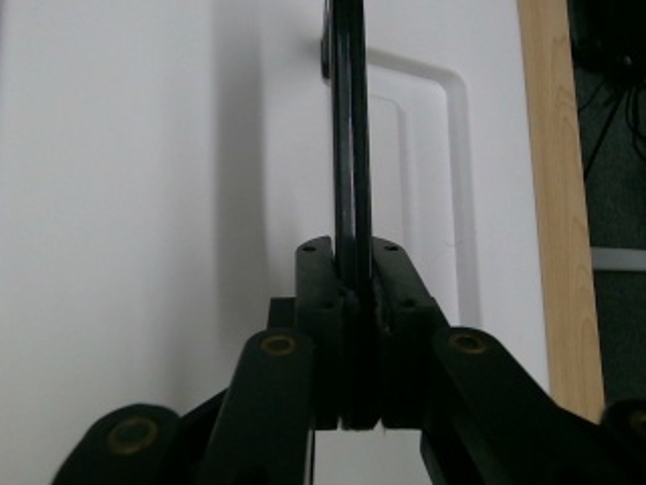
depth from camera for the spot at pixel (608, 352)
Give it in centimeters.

126.8 cm

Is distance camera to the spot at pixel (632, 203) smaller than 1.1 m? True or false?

False

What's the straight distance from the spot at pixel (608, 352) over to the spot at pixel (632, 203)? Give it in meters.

0.468 m

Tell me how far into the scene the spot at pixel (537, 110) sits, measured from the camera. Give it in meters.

0.385 m

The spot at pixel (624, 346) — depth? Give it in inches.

51.1 in

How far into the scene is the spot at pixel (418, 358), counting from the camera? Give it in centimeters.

7.9 cm

